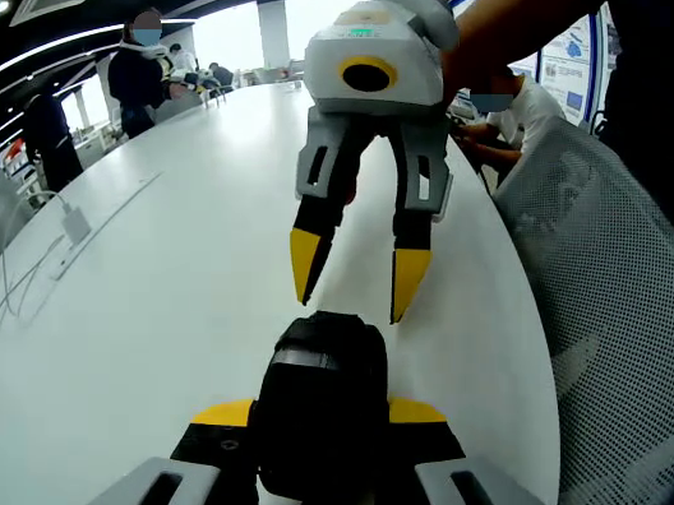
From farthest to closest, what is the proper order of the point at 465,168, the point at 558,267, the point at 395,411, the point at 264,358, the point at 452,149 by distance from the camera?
the point at 452,149 > the point at 465,168 > the point at 558,267 > the point at 264,358 > the point at 395,411

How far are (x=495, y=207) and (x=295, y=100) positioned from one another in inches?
34.29

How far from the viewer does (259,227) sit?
0.925ft

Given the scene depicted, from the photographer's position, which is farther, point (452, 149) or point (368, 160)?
point (452, 149)

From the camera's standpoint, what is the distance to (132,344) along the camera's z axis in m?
0.17

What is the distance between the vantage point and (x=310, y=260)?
0.574 feet

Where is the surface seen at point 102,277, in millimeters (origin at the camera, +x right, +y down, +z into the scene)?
(-278, 22, 231)

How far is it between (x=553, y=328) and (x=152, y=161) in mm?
799

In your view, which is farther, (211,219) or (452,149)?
(452,149)

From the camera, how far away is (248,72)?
3886 mm

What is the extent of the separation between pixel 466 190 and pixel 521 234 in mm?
105

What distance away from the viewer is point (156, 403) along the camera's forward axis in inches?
5.37

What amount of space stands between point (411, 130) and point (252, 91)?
1583mm

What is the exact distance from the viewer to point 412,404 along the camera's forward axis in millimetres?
94

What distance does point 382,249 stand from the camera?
0.25 metres

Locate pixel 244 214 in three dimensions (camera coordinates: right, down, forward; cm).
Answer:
(-10.8, -4.6, 30.3)

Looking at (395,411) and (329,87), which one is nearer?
(395,411)

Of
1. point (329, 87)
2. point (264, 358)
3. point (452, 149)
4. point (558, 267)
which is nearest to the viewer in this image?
point (329, 87)

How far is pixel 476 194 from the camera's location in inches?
13.55

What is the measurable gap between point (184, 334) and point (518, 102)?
135.4 cm

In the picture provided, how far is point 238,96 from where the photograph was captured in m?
1.23

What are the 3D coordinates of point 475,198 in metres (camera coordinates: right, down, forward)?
(0.191, -0.078, 0.334)

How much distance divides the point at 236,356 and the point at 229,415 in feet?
0.31
